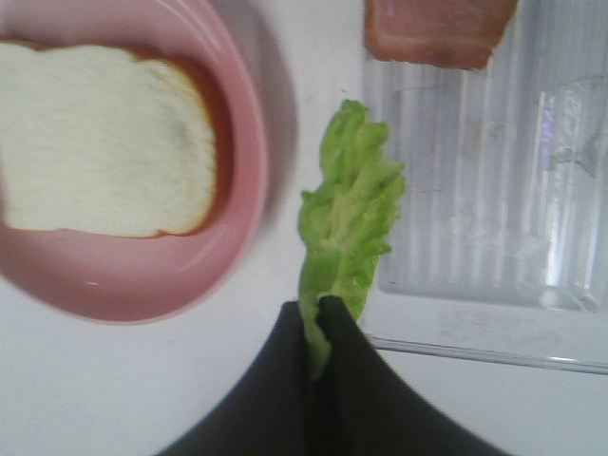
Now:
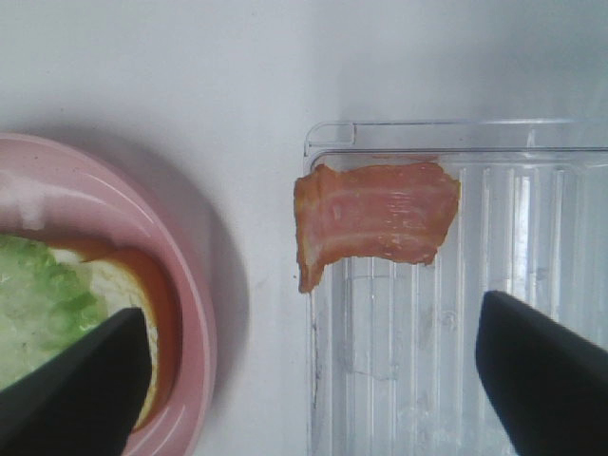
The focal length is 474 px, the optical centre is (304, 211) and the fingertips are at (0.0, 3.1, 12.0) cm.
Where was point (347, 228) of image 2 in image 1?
[400, 30]
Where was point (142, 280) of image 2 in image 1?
[196, 82]
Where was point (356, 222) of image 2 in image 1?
[409, 25]
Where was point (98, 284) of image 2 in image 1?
[152, 84]
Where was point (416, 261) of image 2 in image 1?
[470, 66]
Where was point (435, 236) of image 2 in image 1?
[491, 37]
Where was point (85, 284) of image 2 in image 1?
[140, 83]
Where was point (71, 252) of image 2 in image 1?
[125, 51]
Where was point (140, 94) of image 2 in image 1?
out of view
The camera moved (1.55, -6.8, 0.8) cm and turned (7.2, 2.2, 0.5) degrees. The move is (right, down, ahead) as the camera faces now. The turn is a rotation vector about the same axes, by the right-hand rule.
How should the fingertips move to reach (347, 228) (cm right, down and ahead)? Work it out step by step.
Same point in image 1: (400, 30)
Lens distortion: small
With the camera's turn undone = (400, 30) rotated by (-7.2, -2.2, -0.5) degrees = (377, 96)
Parallax in y = 96 − 228 = -132 px
Pixels from centre = 96 − 211 = -115 px
Depth = (focal length × move down − pixels from centre × move ahead) ÷ parallax = (474 × (-6.8) − (-115) × 0.8) ÷ (-132) = (-3223.2 − (-92)) ÷ (-132) = -3131.2 ÷ (-132) = 23.7 cm
Right of the camera = (x − centre x) × depth ÷ focal length = (347 − 304) × 23.7 ÷ 474 = 2.1 cm
Down from the camera = (y − centre y) × depth ÷ focal length = (228 − 211) × 23.7 ÷ 474 = 0.8 cm
Offset = (right, down, depth) − fingertips = (2.1, 0.8, 23.7) − (0.0, 3.1, 12.0) = (2.1, -2.3, 11.7) cm
Would closing now pinch that exact spot? no
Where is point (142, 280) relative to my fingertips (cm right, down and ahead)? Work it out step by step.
Same point in image 1: (196, 82)
Lens distortion: small
With the camera's turn undone = (196, 82) rotated by (-7.2, -2.2, -0.5) degrees = (179, 144)
Parallax in y = 144 − 280 = -136 px
Pixels from centre = 144 − 211 = -67 px
Depth = (focal length × move down − pixels from centre × move ahead) ÷ parallax = (474 × (-6.8) − (-67) × 0.8) ÷ (-136) = (-3223.2 − (-53.6)) ÷ (-136) = -3169.6 ÷ (-136) = 23.3 cm
Right of the camera = (x − centre x) × depth ÷ focal length = (142 − 304) × 23.3 ÷ 474 = -8.0 cm
Down from the camera = (y − centre y) × depth ÷ focal length = (280 − 211) × 23.3 ÷ 474 = 3.4 cm
Offset = (right, down, depth) − fingertips = (-8.0, 3.4, 23.3) − (0.0, 3.1, 12.0) = (-8.0, 0.3, 11.3) cm
Would closing now pinch that exact spot? no
